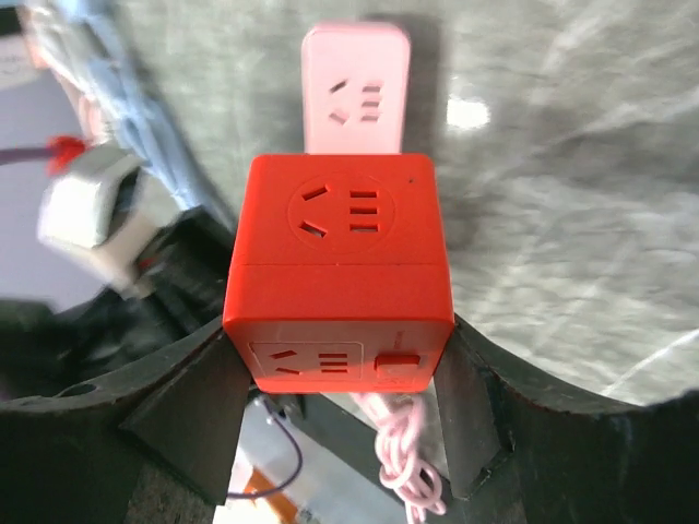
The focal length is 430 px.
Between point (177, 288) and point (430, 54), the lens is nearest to point (430, 54).
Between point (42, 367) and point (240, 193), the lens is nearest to point (42, 367).
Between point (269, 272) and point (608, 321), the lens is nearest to point (269, 272).
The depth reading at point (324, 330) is eleven centimetres.
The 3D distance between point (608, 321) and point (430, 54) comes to fifteen centimetres.
